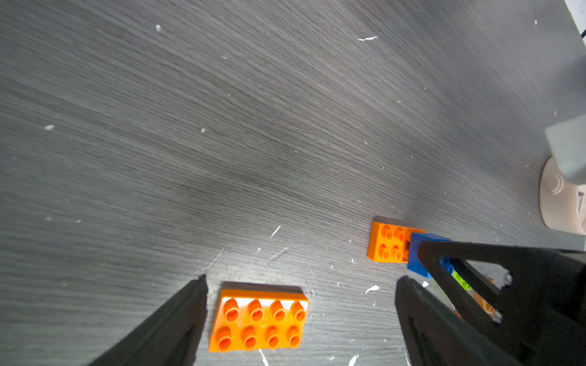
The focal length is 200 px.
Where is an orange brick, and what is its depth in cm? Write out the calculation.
Pixel: (259, 321)
Opposite edges: (215, 320), (304, 325)
Apparent size = sqrt((304 - 215)^2 + (325 - 320)^2) = 89 px
Actual size ≈ 6.3 cm
Distance from the camera = focal length * actual size / apparent size = 200 * 6.3 / 89 = 14.2 cm
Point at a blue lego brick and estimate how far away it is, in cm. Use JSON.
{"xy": [414, 264], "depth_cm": 17.9}
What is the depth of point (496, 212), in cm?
28.8
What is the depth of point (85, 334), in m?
0.106
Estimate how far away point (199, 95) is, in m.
0.126
